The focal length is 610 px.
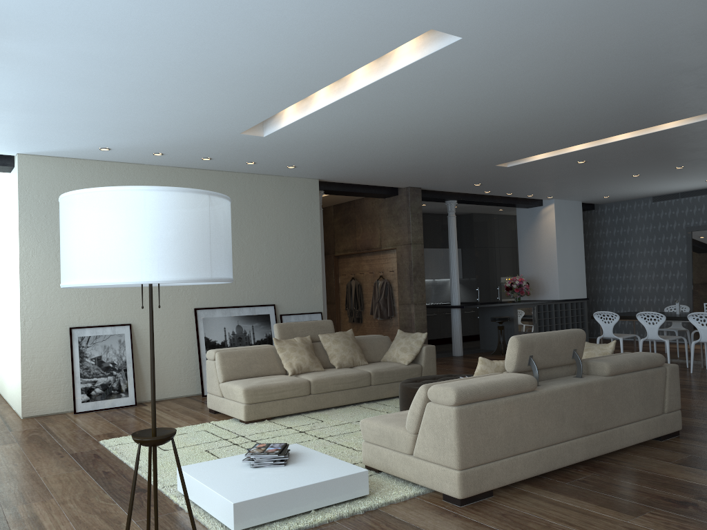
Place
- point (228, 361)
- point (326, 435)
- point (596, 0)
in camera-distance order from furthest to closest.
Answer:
point (228, 361), point (326, 435), point (596, 0)

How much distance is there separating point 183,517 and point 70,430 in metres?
3.11

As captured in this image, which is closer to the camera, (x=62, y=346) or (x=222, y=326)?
(x=62, y=346)

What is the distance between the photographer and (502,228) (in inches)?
587

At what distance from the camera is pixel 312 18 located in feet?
12.5

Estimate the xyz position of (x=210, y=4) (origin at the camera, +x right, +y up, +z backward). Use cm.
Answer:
(-83, 152, -357)

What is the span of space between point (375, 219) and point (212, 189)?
360 centimetres

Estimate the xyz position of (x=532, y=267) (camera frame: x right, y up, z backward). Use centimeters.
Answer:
(380, -5, -1297)

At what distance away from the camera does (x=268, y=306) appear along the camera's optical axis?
865 cm

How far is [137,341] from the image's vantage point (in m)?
7.61

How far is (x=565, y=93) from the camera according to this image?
5508 mm

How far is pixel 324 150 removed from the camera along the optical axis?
24.2ft

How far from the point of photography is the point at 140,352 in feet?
25.0

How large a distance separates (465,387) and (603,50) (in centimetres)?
272

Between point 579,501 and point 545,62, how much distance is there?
3.15 meters

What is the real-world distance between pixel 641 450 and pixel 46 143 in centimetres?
643

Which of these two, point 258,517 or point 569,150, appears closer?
point 258,517

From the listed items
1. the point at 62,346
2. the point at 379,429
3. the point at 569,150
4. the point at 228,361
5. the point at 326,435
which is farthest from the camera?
the point at 569,150

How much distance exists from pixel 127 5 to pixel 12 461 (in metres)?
3.77

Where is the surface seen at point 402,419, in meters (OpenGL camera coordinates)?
(0.34, -1.07, -4.24)

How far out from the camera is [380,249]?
35.9 ft

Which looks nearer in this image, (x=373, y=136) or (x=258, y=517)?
(x=258, y=517)

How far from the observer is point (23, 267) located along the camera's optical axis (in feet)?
22.8
